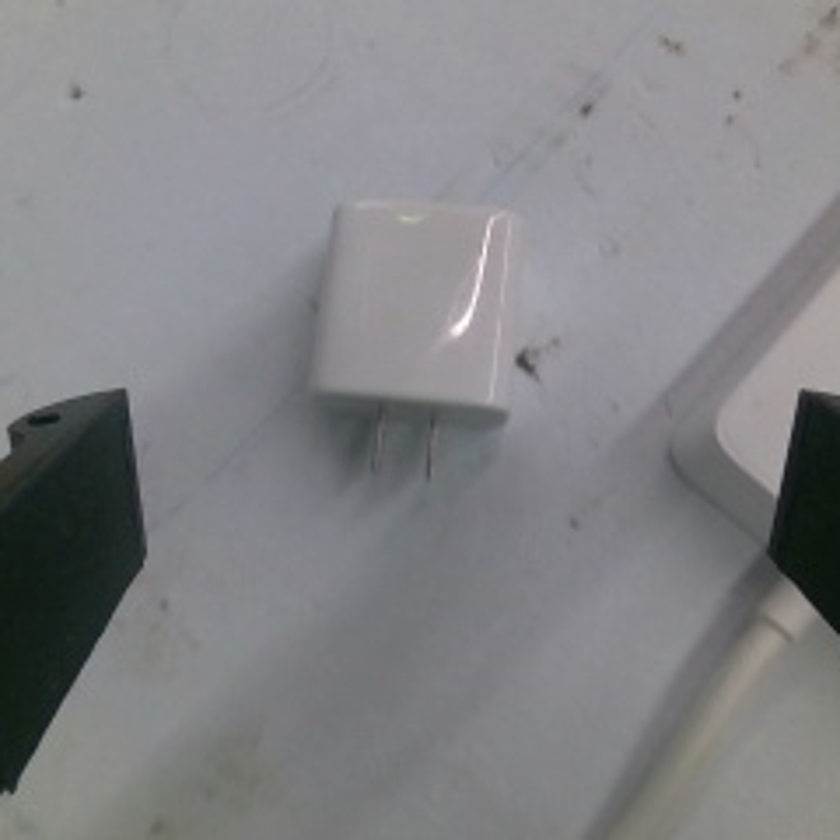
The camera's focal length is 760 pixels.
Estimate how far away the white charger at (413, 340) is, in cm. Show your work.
Actual size ≈ 4.9 cm
Edge pixels: (407, 416), (425, 203)
Size in the image = √((425 − 407)² + (416 − 203)²) = 214 px
Distance = focal length × actual size ÷ size in the image = 760 × 4.9 ÷ 214 = 17.4 cm
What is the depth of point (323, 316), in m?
0.170
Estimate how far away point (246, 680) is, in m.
0.182
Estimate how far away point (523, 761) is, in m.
0.175
